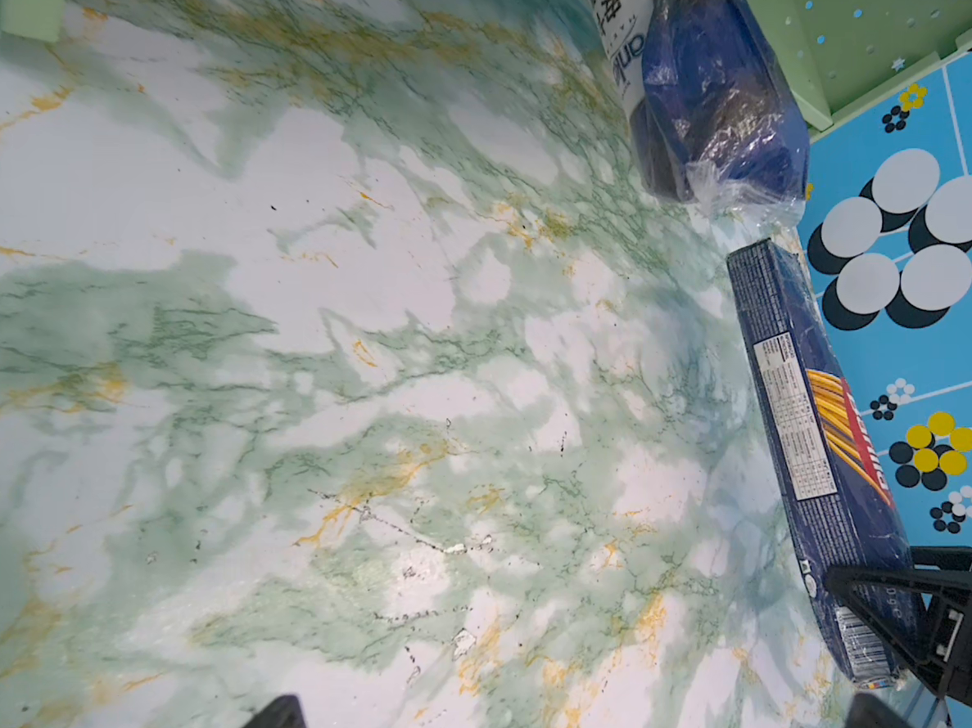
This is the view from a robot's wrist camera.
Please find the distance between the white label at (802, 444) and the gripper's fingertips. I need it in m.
0.304
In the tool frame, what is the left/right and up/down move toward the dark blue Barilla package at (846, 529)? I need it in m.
0.176 right / 0.127 down
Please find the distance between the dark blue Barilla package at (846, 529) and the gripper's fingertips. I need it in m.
0.304
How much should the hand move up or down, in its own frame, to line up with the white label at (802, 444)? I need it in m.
0.089 down
